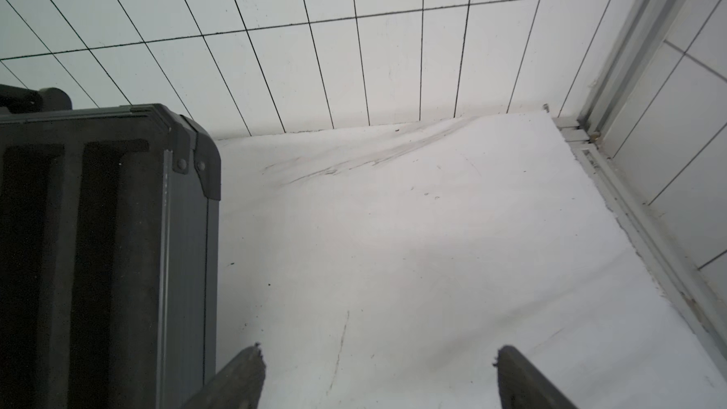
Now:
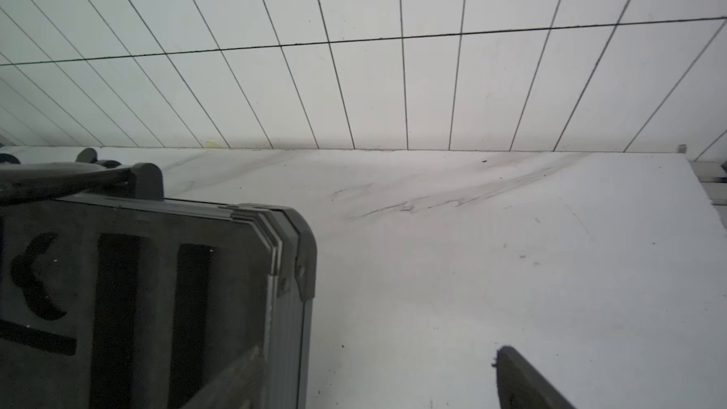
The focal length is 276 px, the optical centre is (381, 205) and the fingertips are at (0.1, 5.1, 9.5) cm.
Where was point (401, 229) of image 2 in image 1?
[326, 188]
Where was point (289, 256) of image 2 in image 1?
[185, 143]
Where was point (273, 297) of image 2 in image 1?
[168, 167]
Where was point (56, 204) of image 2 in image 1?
out of view
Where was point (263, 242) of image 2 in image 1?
[159, 128]
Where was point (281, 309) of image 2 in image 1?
[179, 184]
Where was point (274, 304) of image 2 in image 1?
[170, 174]
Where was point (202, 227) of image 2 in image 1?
[105, 126]
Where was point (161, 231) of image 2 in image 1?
[66, 136]
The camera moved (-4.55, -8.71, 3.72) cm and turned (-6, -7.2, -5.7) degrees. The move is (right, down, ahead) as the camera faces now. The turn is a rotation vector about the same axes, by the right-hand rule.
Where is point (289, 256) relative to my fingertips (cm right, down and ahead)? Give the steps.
Match in image 1: (185, 143)
Lens distortion: small
Without the rotation = (185, 143) rotated by (6, 7.2, 5.7) degrees = (236, 101)
Parallax in y = 101 - 256 = -155 px
Pixels from centre = 101 - 205 = -104 px
Depth = (focal length * move down - pixels from centre * move ahead) / parallax = (276 * (-8.71) - (-104) * 3.72) / (-155) = (-2403.96 - (-386.88)) / (-155) = -2017.08 / (-155) = 13.0 cm
Right of the camera = (x - centre x) * depth / focal length = (289 - 381) * 13.0 / 276 = -4.3 cm
Down from the camera = (y - centre y) * depth / focal length = (256 - 205) * 13.0 / 276 = 2.4 cm
From the fingertips = (right, down, depth) - fingertips = (-4.3, 2.4, 13.0) - (0.1, 5.1, 9.5) = (-4.4, -2.7, 3.5) cm
Between the fingers? no
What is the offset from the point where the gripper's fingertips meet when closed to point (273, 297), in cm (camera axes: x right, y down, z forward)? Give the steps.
Match in image 1: (168, 167)
Lens distortion: small
Without the rotation = (168, 167) rotated by (6, 7.2, 5.7) degrees = (220, 123)
Parallax in y = 123 - 297 = -174 px
Pixels from centre = 123 - 205 = -82 px
Depth = (focal length * move down - pixels from centre * move ahead) / parallax = (276 * (-8.71) - (-82) * 3.72) / (-174) = (-2403.96 - (-305.04)) / (-174) = -2098.92 / (-174) = 12.1 cm
Right of the camera ≈ -4.7 cm
Down from the camera ≈ 3.8 cm
From the fingertips = (right, down, depth) - fingertips = (-4.7, 3.8, 12.1) - (0.1, 5.1, 9.5) = (-4.8, -1.3, 2.6) cm
Between the fingers? no
